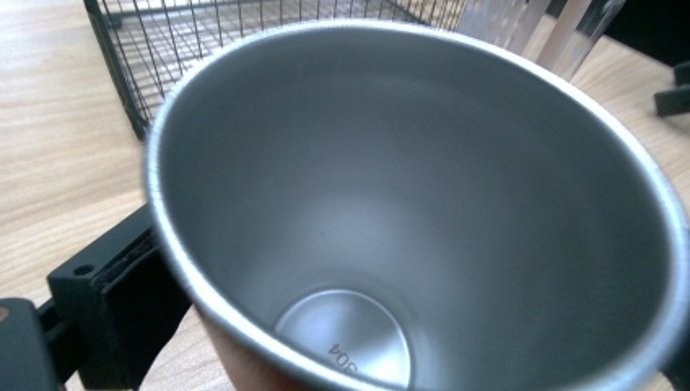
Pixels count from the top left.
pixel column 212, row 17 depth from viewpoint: 37 cm.
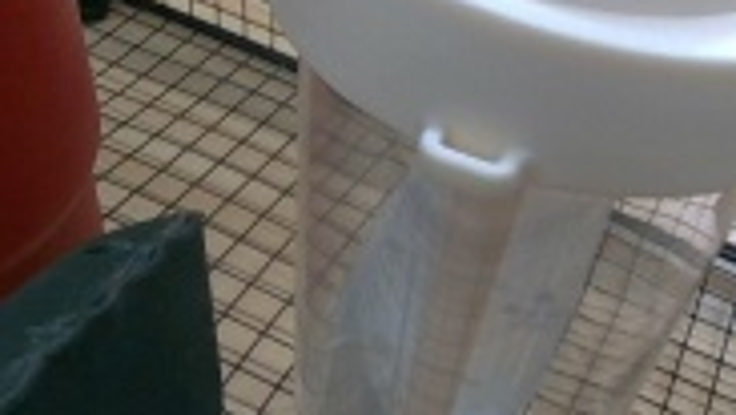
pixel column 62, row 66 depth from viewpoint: 17 cm.
